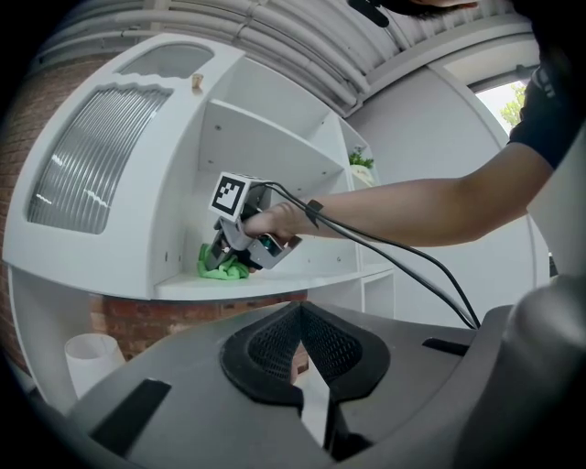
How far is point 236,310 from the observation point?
1.353 ft

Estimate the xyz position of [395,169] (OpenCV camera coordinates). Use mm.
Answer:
(650, -426, 741)

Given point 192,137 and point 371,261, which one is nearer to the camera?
point 192,137

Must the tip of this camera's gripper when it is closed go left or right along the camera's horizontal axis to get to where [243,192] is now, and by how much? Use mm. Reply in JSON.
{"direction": "left", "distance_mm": 78}

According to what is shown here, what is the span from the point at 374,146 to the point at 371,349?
1214mm

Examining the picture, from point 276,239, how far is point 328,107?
1.933 ft

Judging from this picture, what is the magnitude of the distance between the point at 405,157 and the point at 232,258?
3.537 ft

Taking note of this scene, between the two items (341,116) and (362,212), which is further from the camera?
(341,116)

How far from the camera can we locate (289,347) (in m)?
0.09

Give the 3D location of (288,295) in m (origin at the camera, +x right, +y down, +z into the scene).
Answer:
(-0.026, 0.249, 0.534)

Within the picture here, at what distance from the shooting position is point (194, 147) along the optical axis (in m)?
0.22

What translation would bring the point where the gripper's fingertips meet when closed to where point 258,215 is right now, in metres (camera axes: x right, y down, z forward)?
(-0.067, -0.083, 0.106)

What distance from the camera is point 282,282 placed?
0.21 metres

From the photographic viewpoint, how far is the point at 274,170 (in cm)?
39.4

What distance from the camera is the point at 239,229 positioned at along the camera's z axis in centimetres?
18.9

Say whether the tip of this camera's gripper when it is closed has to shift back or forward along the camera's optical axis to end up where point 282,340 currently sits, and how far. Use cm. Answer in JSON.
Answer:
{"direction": "back", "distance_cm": 3.0}

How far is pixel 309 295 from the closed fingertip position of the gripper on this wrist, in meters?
0.41

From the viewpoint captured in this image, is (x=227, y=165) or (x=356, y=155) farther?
(x=356, y=155)

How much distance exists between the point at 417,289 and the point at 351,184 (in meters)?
0.71

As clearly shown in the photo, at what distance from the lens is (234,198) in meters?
0.18

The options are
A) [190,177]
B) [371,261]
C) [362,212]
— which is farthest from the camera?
[371,261]

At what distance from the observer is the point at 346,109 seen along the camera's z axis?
0.89m

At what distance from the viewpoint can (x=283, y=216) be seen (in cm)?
21.3

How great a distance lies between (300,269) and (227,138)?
18.29 inches

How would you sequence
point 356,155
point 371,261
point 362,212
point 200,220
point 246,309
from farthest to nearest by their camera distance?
point 371,261
point 356,155
point 246,309
point 200,220
point 362,212

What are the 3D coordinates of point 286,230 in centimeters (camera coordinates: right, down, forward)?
(-1.5, -0.6, 22.4)

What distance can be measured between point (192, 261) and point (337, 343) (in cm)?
38.7
